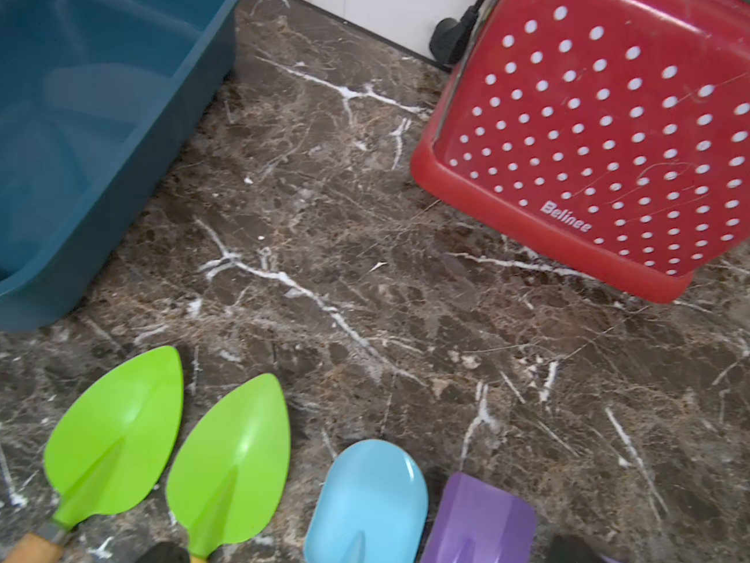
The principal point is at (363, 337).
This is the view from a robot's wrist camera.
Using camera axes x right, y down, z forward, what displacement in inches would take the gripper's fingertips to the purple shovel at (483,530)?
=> (3.0, 2.8, 6.5)
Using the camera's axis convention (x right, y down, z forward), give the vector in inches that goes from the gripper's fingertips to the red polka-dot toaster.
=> (7.1, -7.1, 6.3)
